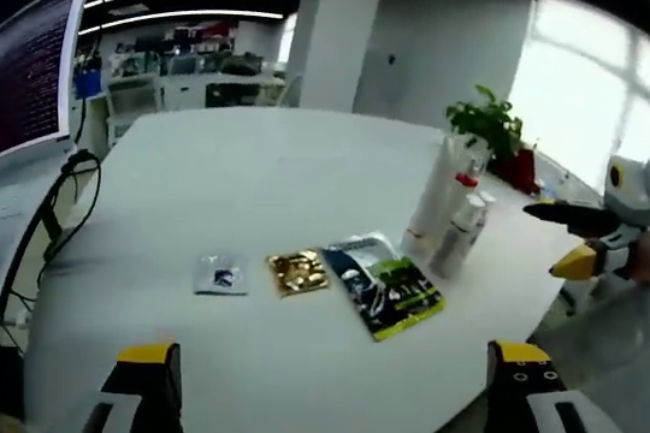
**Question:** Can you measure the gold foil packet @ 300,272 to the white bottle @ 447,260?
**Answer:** I get 8.0in.

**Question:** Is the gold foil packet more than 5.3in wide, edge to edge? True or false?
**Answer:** false

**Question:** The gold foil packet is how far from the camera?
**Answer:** Close to 12.1in.

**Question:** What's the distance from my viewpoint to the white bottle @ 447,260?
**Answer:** It's roughly 13.2in from the lens.

